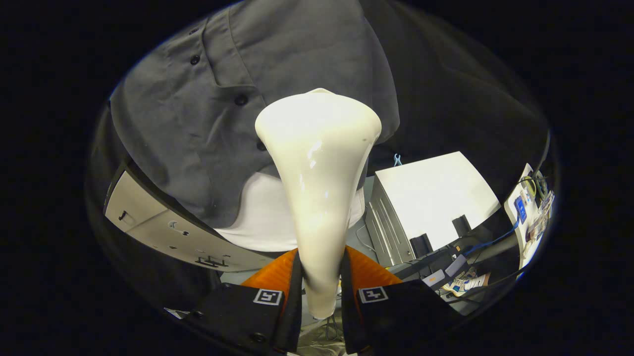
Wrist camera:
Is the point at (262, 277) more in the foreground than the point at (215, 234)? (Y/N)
Y.
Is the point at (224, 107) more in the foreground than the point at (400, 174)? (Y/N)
Y.
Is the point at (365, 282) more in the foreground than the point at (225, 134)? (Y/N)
Y.
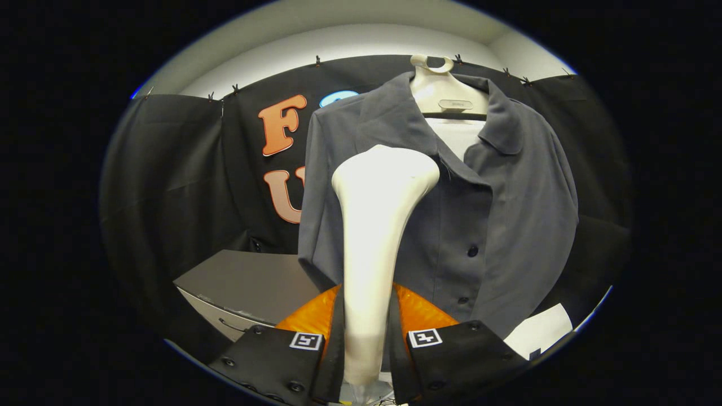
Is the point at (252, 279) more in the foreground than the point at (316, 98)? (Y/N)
Y.
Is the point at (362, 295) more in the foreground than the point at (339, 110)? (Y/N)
Y.
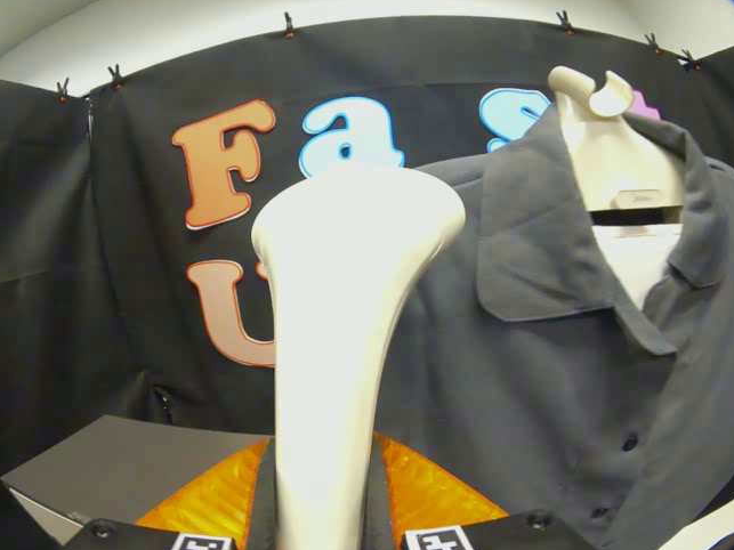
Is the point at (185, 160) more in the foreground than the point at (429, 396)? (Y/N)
N.
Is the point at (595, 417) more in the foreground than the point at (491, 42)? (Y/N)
Y.
